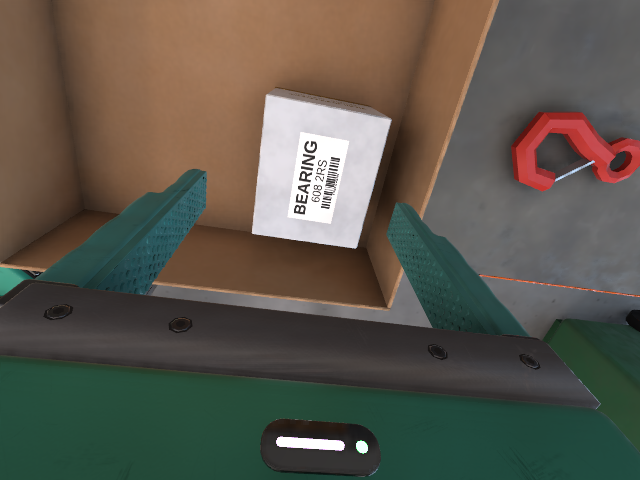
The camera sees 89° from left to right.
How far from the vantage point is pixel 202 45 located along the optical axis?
32.2cm

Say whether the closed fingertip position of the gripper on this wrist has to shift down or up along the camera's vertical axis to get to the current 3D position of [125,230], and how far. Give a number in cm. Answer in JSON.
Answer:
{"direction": "down", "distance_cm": 1.9}

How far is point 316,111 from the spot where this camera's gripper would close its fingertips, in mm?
90

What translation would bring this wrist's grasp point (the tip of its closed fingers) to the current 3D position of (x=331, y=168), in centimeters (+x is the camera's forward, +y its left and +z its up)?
(6.6, -2.1, 3.8)

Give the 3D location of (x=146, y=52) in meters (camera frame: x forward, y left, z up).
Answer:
(0.322, 0.172, 0.186)

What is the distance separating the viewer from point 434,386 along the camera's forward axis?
6.7 centimetres

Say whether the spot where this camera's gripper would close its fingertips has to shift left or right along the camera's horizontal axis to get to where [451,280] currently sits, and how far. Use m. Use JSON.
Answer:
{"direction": "right", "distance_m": 0.065}

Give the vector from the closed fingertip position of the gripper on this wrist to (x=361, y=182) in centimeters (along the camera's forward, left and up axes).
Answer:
(7.4, -4.7, 2.7)

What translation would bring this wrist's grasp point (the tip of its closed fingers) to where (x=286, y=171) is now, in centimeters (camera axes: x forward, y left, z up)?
(6.6, 1.7, 3.5)

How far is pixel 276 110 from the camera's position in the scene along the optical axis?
25.1cm

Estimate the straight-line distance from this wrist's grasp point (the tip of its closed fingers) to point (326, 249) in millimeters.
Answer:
210

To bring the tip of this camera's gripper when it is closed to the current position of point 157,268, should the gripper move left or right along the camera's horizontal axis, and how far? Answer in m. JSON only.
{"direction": "left", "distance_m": 0.056}

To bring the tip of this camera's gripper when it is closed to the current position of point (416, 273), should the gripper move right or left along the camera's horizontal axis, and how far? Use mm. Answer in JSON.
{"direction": "right", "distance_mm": 60}

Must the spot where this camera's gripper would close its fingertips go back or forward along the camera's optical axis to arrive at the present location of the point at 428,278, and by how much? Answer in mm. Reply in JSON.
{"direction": "back", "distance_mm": 57}

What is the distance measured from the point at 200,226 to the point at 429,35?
1.071 ft

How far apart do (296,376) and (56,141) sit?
1.298 ft

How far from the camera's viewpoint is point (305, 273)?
35.6 cm

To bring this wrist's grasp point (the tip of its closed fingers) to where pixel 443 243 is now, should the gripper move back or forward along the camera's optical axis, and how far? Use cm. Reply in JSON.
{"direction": "back", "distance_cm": 4.6}

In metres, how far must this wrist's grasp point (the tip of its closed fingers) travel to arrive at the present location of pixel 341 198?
0.087

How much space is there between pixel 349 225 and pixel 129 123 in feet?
0.868
